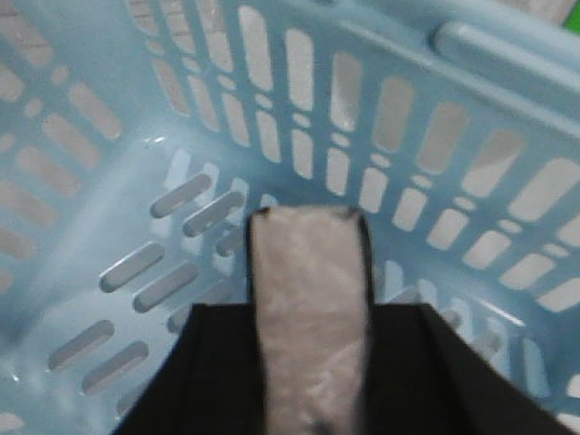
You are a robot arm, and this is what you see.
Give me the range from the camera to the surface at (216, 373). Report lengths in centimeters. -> The camera is 9.6 centimeters from the surface at (216, 373).
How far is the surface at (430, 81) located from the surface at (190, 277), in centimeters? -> Estimated: 18.8 centimeters.
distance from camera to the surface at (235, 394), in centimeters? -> Estimated at 9.2 centimeters.
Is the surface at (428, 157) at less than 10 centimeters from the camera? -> no
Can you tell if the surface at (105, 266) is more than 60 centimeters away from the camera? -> no
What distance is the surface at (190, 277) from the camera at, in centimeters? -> 32.9 centimeters or so.
